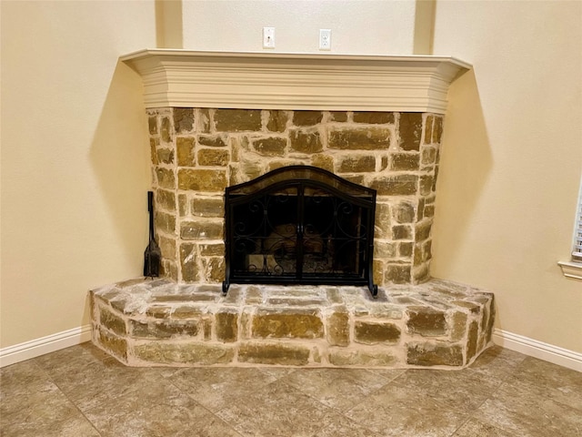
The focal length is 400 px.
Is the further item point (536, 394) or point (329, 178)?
point (329, 178)

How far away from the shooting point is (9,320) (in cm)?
214

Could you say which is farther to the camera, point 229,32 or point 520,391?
point 229,32

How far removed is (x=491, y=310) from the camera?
7.84 ft

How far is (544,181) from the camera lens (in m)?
2.18

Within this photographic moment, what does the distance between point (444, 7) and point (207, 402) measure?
254 centimetres

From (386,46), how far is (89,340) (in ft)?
8.23

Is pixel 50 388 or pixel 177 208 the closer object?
pixel 50 388

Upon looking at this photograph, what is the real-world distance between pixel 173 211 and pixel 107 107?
2.32 feet

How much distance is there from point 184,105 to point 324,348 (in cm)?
156

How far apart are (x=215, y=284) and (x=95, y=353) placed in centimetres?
76

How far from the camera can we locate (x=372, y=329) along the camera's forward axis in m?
2.14

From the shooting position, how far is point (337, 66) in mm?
2207

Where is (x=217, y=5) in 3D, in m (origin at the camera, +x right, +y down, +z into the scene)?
(-0.43, -1.26, 2.38)

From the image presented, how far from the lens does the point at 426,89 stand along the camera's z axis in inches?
89.8

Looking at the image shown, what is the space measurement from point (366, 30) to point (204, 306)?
6.13 ft

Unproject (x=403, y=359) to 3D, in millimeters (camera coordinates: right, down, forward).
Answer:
(605, 757, 2172)

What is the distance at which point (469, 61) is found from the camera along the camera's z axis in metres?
2.37

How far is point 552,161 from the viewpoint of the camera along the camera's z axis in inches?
84.3

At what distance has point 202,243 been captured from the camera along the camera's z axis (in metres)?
2.47

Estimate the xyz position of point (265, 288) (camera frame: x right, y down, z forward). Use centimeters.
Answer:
(-16, 42, 245)
